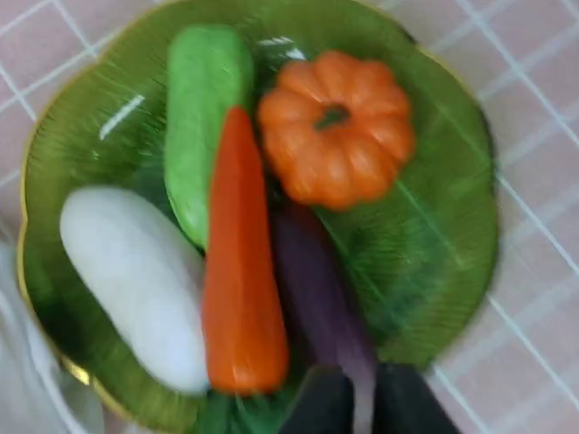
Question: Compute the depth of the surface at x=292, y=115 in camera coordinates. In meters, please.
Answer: 0.396 meters.

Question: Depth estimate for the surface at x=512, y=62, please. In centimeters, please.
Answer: 44.4 centimeters.

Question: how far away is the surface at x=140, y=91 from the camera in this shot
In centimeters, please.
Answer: 42.6 centimeters.

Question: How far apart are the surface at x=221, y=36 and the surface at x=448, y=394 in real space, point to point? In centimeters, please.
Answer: 22.1 centimeters.

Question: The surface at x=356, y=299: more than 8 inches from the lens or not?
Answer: Yes.

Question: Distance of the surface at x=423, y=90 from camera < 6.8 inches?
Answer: No.

